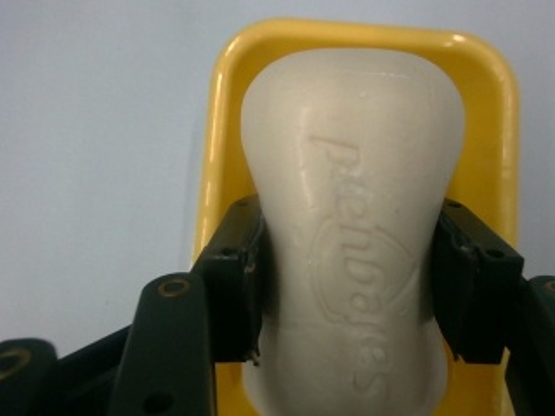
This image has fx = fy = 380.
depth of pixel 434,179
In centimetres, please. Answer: The depth of pixel 434,179 is 6.8 cm.
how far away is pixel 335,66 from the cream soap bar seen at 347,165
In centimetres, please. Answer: Measured point to point, the cream soap bar seen at 347,165 and pixel 335,66 are 1.9 cm apart.
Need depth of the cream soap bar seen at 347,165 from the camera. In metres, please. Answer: The range from the camera to the cream soap bar seen at 347,165 is 0.064 m.
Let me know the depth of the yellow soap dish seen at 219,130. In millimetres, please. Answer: The camera is separated from the yellow soap dish seen at 219,130 by 114 mm.
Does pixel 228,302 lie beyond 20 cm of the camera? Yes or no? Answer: no
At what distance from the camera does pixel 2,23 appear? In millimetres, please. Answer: In camera coordinates, pixel 2,23 has a depth of 159 mm.
